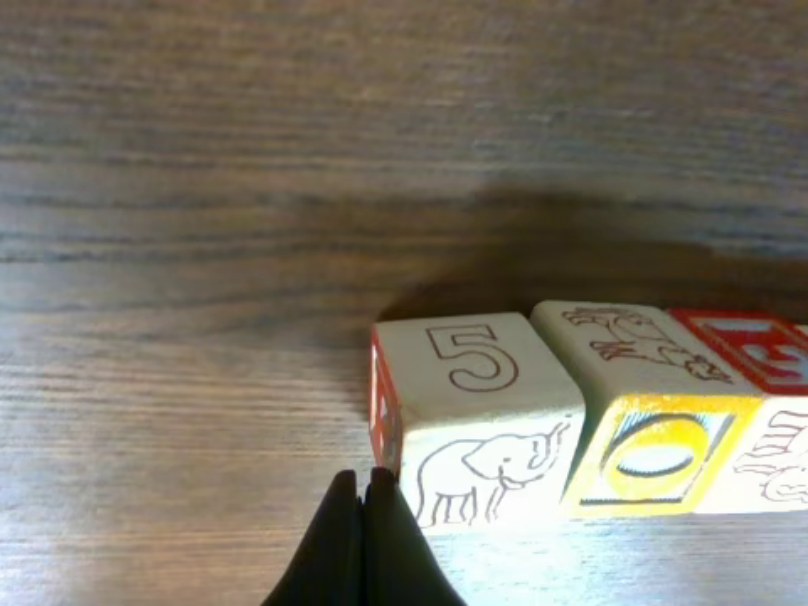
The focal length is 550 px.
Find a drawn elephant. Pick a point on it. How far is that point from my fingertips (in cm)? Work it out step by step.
Where the fingertips would meet: pixel (363, 497), depth ≈ 9.5 cm
Drawn elephant: pixel (473, 470), depth ≈ 9.0 cm
Ahead = object depth − fingertip depth = 9.0 − 9.5 = -0.5 cm
Right of the fingertips ≈ 1.8 cm
Down from the fingertips ≈ -0.6 cm
Straight-line distance = √(ahead² + right² + down²) = √((-0.5)² + 1.8² + (-0.6)²) = 2.0 cm
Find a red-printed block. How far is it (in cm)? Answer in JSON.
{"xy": [795, 369], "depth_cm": 10.2}
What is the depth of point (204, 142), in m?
0.087
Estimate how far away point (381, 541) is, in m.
0.068
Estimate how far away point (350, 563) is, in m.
0.064
